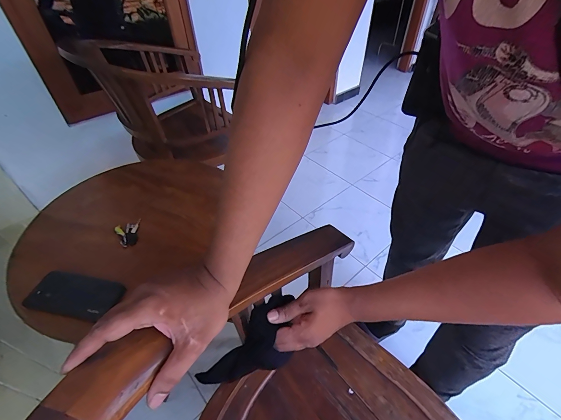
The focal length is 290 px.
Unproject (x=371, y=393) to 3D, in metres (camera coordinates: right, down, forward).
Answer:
(0.179, 0.362, 0.569)

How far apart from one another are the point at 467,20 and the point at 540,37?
0.171 feet

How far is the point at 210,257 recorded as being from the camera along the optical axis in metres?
0.34

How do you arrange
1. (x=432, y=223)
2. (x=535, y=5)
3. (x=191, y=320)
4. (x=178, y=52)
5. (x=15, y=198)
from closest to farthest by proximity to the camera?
(x=535, y=5), (x=191, y=320), (x=432, y=223), (x=15, y=198), (x=178, y=52)

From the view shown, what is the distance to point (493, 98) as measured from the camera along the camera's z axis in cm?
26.3

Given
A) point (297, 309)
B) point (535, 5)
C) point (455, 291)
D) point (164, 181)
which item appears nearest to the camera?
point (535, 5)

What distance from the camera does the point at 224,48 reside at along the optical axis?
157.7 cm

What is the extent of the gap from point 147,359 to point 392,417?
1.584 ft

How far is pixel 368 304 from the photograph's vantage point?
416mm

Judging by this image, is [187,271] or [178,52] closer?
[187,271]

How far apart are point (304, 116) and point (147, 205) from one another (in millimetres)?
523

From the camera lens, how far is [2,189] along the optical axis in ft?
3.40

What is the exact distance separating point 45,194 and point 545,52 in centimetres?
160.8

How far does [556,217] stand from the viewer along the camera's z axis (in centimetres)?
41.9

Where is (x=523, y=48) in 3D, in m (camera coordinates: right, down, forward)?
(0.175, -0.116, 0.208)

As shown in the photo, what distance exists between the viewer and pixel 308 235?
527 mm

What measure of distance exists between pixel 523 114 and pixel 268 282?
34.1 centimetres

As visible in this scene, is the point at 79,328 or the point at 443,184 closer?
the point at 79,328

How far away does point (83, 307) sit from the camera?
50.3 centimetres

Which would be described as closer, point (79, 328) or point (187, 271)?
point (187, 271)

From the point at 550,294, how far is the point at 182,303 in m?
0.39

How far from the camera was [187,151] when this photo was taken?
1.05m

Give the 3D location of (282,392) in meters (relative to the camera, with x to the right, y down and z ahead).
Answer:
(0.004, 0.364, 0.573)
